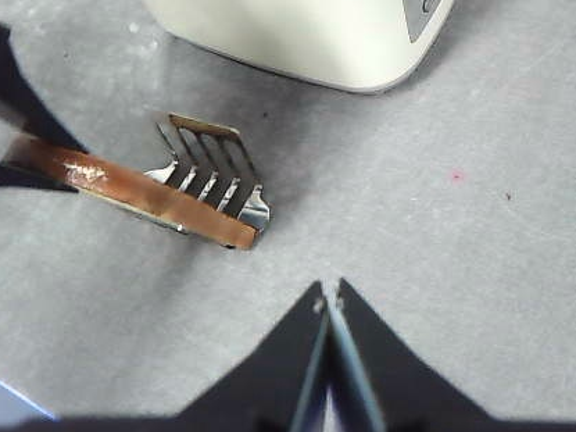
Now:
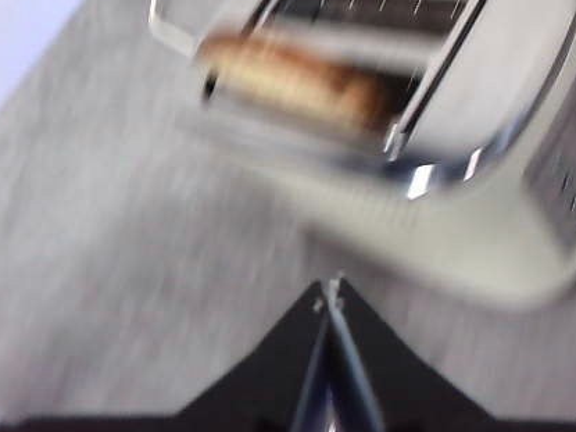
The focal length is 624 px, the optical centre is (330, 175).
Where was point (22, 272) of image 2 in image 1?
out of view
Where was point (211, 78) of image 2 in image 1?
out of view
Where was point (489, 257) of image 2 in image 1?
[351, 19]
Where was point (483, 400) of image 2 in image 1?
[332, 172]
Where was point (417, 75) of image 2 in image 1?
out of view
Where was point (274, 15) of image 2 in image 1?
out of view
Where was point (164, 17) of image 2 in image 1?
out of view
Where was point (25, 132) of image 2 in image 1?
out of view
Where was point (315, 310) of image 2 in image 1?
on the gripper
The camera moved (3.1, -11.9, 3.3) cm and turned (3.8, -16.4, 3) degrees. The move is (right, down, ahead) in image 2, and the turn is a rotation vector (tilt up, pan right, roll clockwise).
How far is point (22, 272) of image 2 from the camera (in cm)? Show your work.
Match in image 1: out of view, so can't triangulate
Depth ≈ 70.2 cm
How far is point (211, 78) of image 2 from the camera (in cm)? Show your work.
Match in image 1: out of view, so can't triangulate
Depth ≈ 39.7 cm
